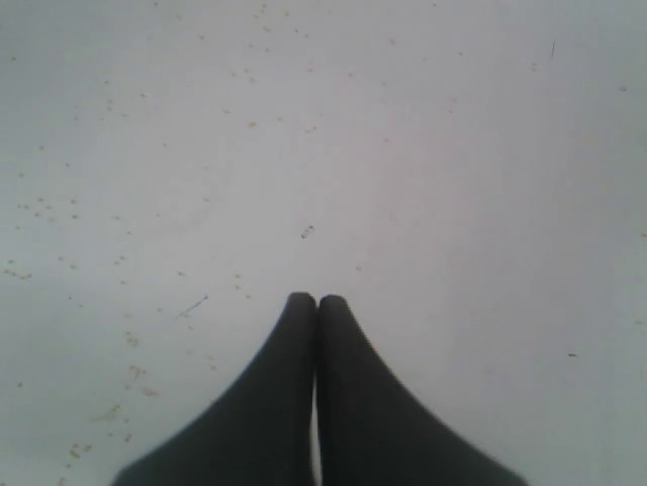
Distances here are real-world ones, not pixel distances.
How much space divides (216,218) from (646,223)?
224mm

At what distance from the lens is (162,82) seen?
0.257m

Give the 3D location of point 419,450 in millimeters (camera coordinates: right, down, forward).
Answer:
(12, 29, 65)

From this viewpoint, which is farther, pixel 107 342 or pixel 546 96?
pixel 546 96

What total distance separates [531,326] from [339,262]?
10.1 cm

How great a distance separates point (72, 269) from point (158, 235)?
0.138 ft

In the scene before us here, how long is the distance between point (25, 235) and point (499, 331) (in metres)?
0.235

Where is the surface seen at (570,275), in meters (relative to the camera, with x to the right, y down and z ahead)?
(0.127, 0.027, 0.257)

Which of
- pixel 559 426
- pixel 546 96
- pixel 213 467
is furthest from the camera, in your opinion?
pixel 546 96

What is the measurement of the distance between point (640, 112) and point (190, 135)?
243mm

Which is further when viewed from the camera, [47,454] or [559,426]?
[559,426]

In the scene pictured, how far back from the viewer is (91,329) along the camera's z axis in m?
0.235

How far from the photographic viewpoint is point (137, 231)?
0.800 feet

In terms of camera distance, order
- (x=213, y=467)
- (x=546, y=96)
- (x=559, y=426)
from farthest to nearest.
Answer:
(x=546, y=96), (x=559, y=426), (x=213, y=467)

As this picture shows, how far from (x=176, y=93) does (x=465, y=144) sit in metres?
0.153

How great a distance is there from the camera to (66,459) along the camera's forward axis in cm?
22.5

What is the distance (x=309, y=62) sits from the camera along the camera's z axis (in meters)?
0.265

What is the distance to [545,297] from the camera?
255 mm

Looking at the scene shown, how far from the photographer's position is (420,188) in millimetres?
259

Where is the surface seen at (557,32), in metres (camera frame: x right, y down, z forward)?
(0.131, -0.106, 0.279)

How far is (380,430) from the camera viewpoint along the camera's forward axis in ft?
0.225

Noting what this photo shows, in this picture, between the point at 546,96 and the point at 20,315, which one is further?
the point at 546,96

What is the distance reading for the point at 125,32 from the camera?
0.852ft
